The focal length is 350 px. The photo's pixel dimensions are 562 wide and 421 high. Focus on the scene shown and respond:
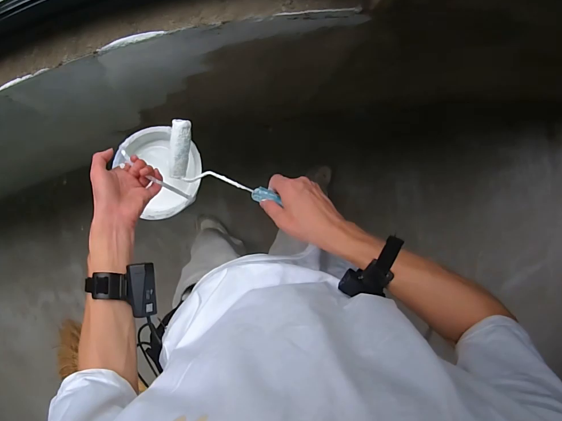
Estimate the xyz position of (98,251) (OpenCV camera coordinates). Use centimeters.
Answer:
(-24.9, 5.4, 43.1)

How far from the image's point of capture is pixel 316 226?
471mm

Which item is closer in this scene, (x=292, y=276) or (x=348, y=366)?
(x=348, y=366)

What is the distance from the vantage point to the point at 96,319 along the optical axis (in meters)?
0.398

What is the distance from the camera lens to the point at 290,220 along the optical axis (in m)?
0.490

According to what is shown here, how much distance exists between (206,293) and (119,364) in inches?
6.35

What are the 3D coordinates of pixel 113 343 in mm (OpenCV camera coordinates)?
(-216, 172, 395)

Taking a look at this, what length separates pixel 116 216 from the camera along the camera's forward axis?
1.487 ft

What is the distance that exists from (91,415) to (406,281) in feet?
1.335

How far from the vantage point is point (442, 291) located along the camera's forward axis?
401 mm

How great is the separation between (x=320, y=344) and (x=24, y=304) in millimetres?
1794

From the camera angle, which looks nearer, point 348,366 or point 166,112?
point 348,366

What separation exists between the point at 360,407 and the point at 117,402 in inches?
11.16

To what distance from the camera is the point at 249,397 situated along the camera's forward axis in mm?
242

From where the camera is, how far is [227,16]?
0.504 metres

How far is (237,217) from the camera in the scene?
1691 millimetres

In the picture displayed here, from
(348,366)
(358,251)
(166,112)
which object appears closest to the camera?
(348,366)

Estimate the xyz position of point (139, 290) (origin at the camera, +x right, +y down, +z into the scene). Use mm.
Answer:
(-180, 102, 415)

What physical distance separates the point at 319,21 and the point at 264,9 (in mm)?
112

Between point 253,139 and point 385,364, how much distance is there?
1215mm

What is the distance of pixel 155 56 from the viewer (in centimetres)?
56.4

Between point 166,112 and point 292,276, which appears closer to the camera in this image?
point 292,276

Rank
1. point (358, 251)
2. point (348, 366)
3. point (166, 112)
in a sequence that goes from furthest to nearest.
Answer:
point (166, 112)
point (358, 251)
point (348, 366)
